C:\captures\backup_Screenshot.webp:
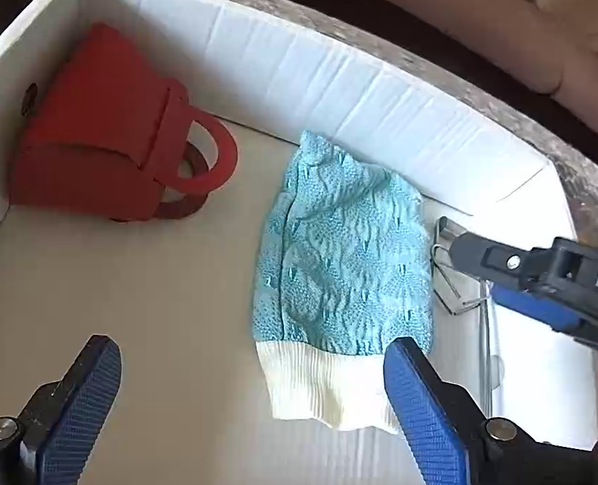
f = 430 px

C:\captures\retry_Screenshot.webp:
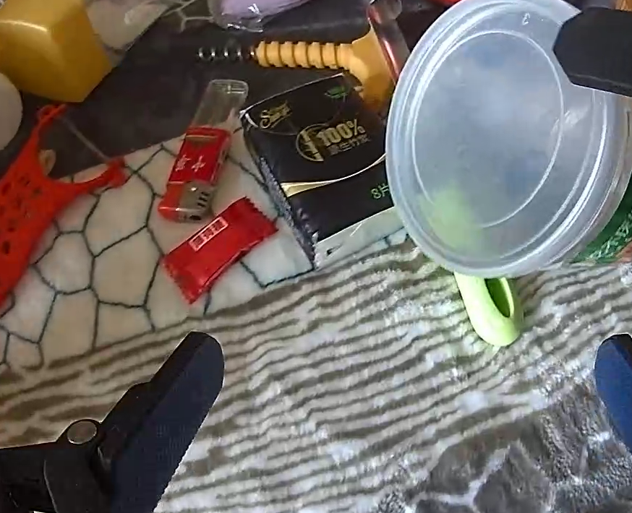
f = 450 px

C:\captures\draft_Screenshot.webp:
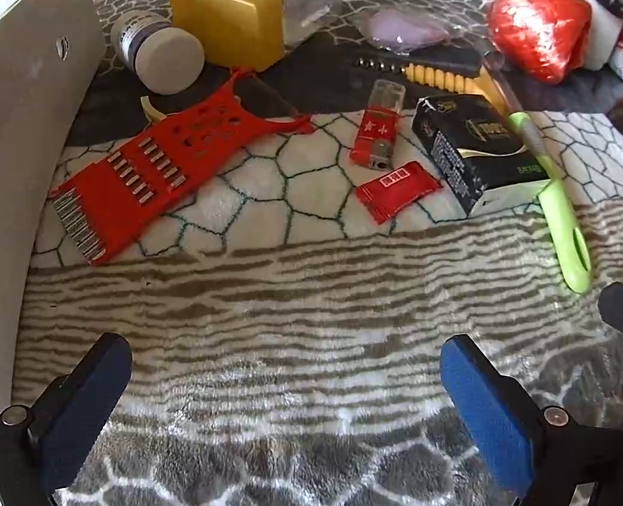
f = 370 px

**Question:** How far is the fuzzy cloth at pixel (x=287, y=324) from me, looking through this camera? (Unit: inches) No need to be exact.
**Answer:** 6 inches

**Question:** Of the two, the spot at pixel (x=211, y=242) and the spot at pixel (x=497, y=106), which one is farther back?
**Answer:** the spot at pixel (x=497, y=106)

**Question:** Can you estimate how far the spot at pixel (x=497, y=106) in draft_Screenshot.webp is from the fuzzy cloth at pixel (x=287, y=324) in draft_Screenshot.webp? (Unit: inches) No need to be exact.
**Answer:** 8 inches

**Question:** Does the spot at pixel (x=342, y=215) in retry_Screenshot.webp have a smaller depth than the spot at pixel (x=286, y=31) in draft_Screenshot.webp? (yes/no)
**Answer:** yes

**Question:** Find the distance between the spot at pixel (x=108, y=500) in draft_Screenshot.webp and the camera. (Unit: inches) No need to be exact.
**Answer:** 4 inches

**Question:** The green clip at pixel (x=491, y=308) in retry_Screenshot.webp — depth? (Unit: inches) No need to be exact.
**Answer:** 6 inches

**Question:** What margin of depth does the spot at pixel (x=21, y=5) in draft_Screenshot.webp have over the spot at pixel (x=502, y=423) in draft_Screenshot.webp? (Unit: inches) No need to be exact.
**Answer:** 2 inches

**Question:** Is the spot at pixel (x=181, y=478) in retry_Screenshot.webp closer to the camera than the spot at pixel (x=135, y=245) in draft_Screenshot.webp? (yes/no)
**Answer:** yes

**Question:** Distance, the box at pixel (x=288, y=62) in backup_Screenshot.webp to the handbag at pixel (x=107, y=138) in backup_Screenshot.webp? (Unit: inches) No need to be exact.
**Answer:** 5 inches

